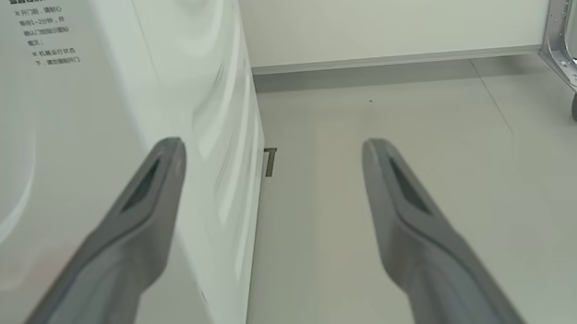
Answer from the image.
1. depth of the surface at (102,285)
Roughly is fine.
0.07 metres
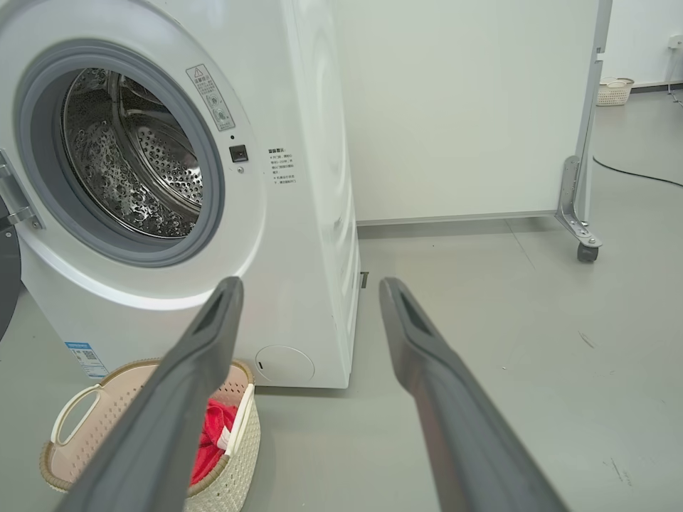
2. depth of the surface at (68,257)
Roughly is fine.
0.52 metres
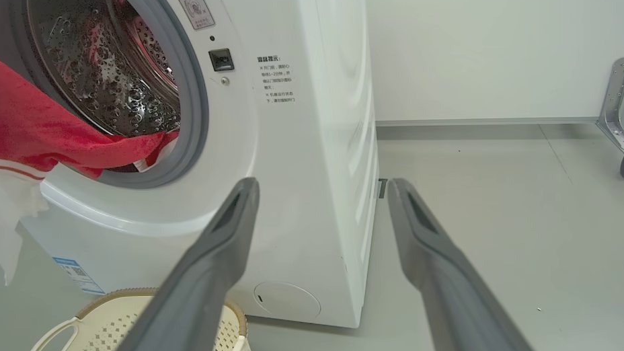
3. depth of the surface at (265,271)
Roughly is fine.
0.46 metres
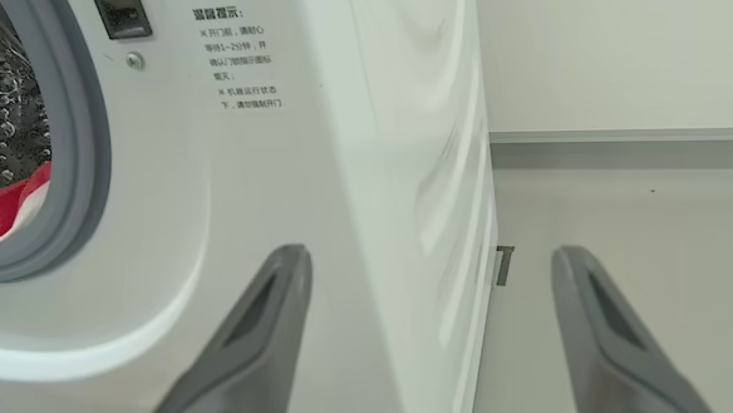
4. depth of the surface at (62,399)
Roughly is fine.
0.44 metres
